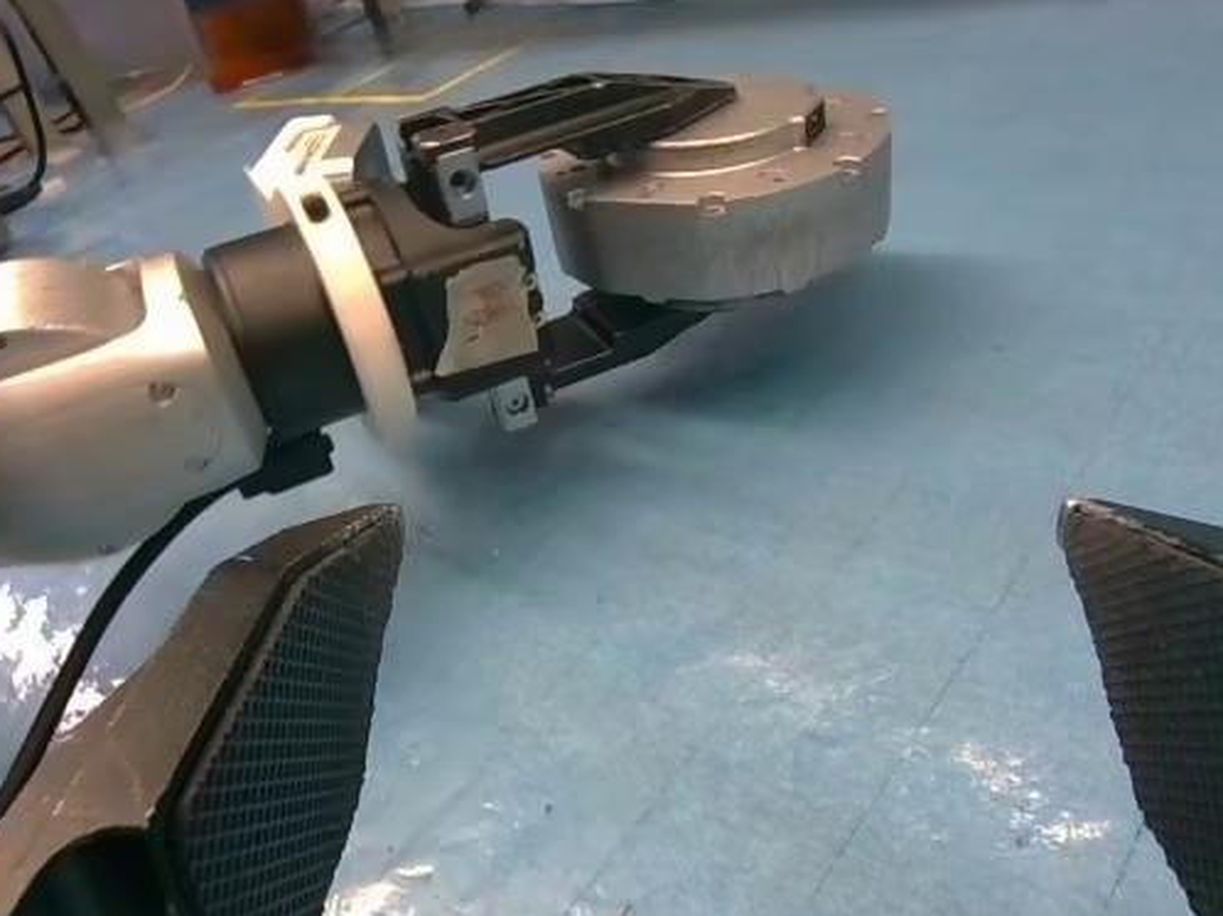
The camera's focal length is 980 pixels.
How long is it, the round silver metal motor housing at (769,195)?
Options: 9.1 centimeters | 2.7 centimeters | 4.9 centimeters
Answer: 9.1 centimeters
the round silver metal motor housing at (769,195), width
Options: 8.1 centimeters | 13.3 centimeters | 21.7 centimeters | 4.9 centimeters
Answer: 4.9 centimeters
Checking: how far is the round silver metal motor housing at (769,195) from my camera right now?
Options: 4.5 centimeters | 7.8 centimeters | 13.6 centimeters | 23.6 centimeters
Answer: 23.6 centimeters
